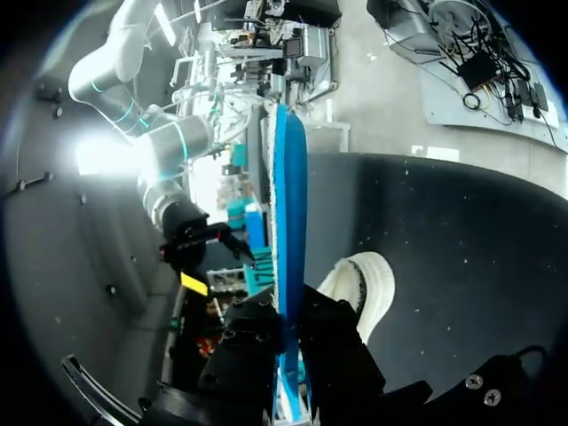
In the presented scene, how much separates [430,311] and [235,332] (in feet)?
0.572

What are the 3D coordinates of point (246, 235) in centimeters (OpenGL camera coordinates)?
(-42.9, -17.1, -183.1)

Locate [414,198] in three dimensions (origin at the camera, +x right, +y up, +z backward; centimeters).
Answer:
(11.9, 1.9, -14.9)

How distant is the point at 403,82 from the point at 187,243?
3.991 feet

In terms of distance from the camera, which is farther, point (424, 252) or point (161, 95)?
point (161, 95)

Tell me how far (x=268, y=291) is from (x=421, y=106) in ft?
3.494

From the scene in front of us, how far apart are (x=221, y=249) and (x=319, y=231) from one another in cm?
158.9

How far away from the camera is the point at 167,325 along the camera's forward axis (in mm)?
2657

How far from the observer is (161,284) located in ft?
10.754

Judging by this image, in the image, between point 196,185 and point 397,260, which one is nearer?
point 397,260

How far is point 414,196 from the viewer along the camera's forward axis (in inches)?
5.90

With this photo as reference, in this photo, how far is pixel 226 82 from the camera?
101.35 inches

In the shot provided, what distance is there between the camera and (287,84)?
2406 mm

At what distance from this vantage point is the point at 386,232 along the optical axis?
193mm

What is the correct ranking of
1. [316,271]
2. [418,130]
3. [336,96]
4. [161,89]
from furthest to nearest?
1. [161,89]
2. [336,96]
3. [418,130]
4. [316,271]

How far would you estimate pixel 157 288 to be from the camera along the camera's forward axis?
3119mm

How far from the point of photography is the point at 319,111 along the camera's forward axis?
1735 mm

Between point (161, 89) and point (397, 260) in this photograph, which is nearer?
point (397, 260)

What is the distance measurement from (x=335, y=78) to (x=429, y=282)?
1805 millimetres

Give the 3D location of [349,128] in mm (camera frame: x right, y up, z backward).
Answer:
(478, 721, -1328)

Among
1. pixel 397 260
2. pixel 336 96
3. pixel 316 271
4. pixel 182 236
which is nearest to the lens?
pixel 397 260

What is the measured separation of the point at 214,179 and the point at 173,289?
2.980 meters

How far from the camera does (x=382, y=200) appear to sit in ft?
0.637
